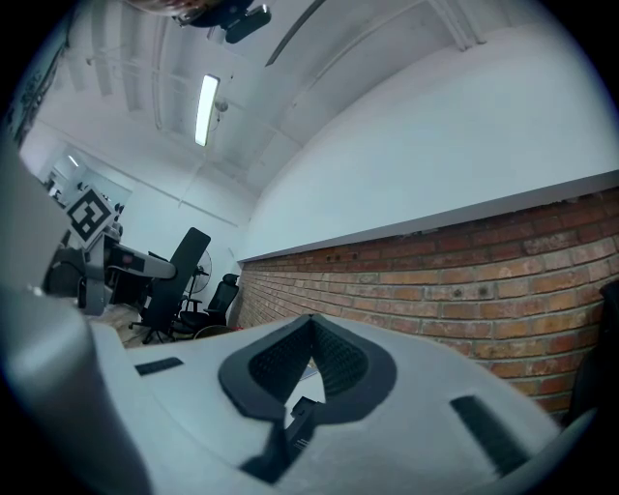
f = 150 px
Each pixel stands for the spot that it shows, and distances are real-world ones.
The straight-line distance between the spot at (x=289, y=350) and the spot at (x=444, y=245) is six hundred four millimetres.
When the spot at (x=444, y=245) and the spot at (x=234, y=184) are compared by distance to the camera, the closer is the spot at (x=444, y=245).
The spot at (x=195, y=169) is at a depth of two thousand five hundred two millimetres.
The estimated depth of the spot at (x=333, y=145) from the camera is one thousand one hundred forty millimetres.
The depth of the spot at (x=289, y=350) is eighty millimetres.
The image puts the spot at (x=363, y=257) at a depth of six hundred ninety-five millimetres.
The camera sees the spot at (x=361, y=205) at a depth of six hundred thirty-seven millimetres.
The spot at (x=333, y=145) lies at a distance from the spot at (x=361, y=205) of about eight hundred sixty millimetres.
